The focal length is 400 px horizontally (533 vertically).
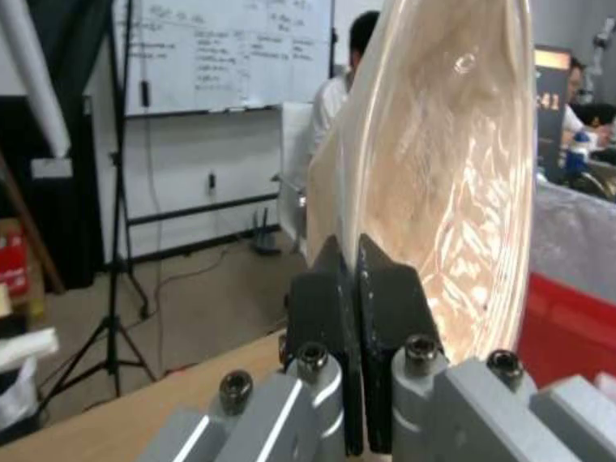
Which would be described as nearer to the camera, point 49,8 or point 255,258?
point 49,8

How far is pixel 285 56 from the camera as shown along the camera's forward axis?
8.429 feet

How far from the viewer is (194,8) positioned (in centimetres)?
218.4

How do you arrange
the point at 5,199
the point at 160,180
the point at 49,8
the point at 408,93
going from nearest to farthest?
the point at 408,93 < the point at 49,8 < the point at 5,199 < the point at 160,180

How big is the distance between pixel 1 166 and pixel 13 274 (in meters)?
0.46

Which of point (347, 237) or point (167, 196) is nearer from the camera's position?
point (347, 237)

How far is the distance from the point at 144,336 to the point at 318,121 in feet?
3.87

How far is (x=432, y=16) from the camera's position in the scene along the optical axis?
0.575 feet

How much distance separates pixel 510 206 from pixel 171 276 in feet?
8.16

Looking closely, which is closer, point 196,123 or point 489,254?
point 489,254

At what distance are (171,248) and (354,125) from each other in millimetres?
2701

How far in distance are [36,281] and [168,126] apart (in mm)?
967

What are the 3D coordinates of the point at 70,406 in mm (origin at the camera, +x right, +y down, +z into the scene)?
(-931, 517, 1548)

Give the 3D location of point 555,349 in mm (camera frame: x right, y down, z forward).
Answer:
(160, 58, 251)

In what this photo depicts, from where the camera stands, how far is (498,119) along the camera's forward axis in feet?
0.65

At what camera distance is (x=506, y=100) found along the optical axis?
7.66 inches

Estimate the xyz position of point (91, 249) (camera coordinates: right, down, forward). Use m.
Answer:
(-1.318, 0.083, 2.398)

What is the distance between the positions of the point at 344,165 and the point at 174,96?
231.4 centimetres

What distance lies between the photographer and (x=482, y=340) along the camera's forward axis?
0.599 ft

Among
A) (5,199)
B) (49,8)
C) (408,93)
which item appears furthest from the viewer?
(5,199)

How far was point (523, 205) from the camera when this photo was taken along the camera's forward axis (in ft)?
0.64

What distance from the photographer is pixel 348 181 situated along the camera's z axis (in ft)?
0.48

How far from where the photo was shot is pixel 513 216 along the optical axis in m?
0.19
